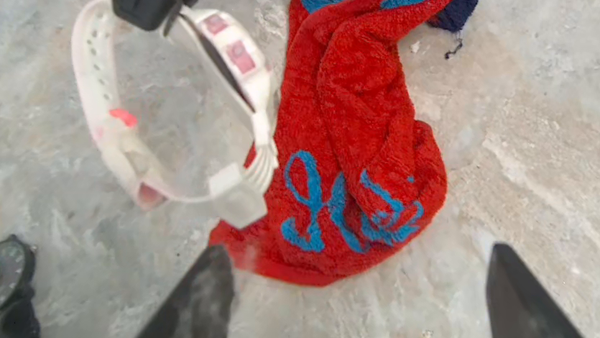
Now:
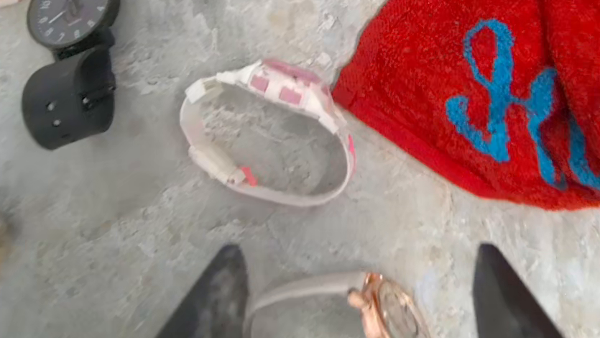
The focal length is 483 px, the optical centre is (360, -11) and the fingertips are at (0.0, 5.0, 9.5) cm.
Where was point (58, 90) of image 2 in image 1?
out of view
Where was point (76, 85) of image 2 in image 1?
out of view
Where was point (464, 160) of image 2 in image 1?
[301, 262]
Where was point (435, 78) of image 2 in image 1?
[272, 211]
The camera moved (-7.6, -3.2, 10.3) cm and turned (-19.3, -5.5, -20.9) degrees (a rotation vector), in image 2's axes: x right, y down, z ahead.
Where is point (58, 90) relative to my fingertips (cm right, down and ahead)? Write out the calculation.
Same point in image 1: out of view, so can't triangulate
Estimated depth ≈ 18.0 cm
Right of the camera ≈ -11.3 cm
Down from the camera ≈ 3.5 cm
Offset = (right, down, depth) - fingertips = (-11.3, 3.5, 18.0) - (0.0, 5.0, 9.5) = (-11.3, -1.5, 8.5) cm
Between the fingers? no
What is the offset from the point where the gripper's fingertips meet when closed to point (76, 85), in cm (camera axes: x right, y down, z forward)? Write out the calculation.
Same point in image 1: out of view, so can't triangulate
Estimated depth ≈ 18.2 cm
Right of the camera ≈ -10.7 cm
Down from the camera ≈ 3.4 cm
Offset = (right, down, depth) - fingertips = (-10.7, 3.4, 18.2) - (0.0, 5.0, 9.5) = (-10.7, -1.6, 8.7) cm
Between the fingers? no
